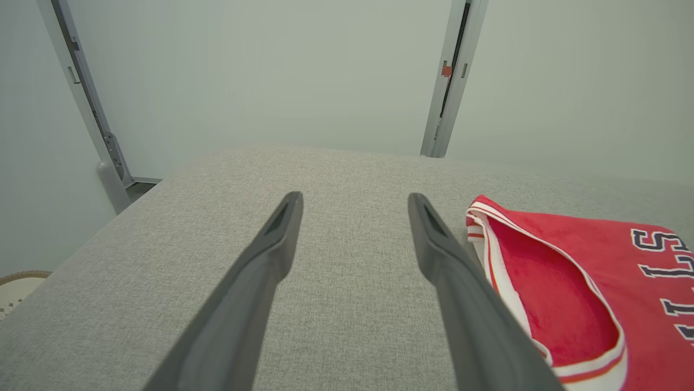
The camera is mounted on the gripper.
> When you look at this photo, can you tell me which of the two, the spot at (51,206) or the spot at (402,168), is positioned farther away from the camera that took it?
spot at (51,206)
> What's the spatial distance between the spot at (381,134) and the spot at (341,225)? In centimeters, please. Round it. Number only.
53
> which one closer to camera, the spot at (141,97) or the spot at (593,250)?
spot at (593,250)
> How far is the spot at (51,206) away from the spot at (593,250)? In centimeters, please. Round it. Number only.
89
